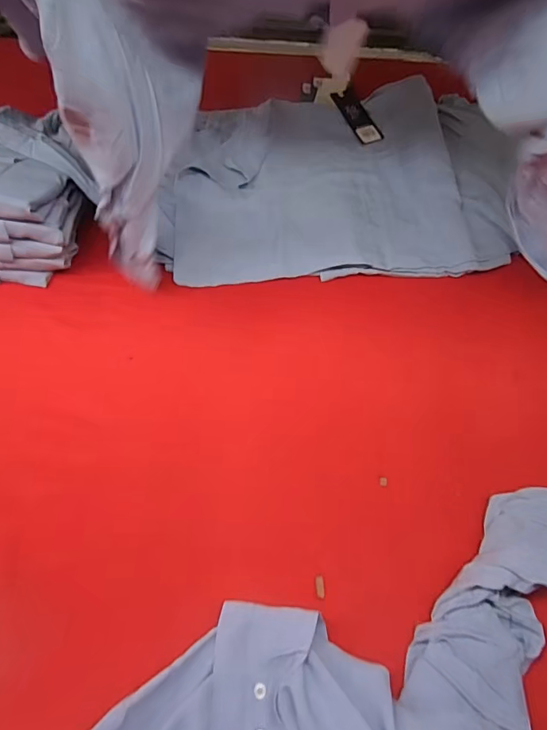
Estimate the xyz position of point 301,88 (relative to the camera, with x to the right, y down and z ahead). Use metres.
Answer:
(0.055, -0.535, 0.799)

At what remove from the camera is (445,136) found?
2.235 feet

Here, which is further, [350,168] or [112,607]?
[350,168]

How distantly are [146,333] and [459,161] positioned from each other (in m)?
0.553

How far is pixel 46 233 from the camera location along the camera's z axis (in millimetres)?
524

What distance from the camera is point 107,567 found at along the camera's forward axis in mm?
480

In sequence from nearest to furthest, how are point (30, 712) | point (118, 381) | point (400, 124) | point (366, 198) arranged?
point (30, 712), point (118, 381), point (366, 198), point (400, 124)

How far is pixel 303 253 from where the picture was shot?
604 mm

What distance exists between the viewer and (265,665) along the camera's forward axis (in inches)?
15.28

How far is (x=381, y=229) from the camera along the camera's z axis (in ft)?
2.025

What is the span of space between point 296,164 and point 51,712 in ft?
2.374

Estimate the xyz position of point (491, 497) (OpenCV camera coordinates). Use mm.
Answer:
(231, 138, 457)

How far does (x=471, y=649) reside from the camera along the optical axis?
0.381 meters

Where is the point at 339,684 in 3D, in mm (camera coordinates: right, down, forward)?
(54, 257, 364)

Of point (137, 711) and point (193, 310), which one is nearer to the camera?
point (137, 711)

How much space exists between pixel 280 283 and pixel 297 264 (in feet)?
0.120

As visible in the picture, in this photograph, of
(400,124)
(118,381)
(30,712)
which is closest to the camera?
(30,712)

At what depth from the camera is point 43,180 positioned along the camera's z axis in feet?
1.713

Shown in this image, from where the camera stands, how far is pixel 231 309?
587mm

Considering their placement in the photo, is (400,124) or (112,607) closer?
(112,607)

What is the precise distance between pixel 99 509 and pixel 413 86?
31.27 inches

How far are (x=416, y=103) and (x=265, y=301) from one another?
0.452 meters

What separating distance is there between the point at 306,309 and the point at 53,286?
34.1cm
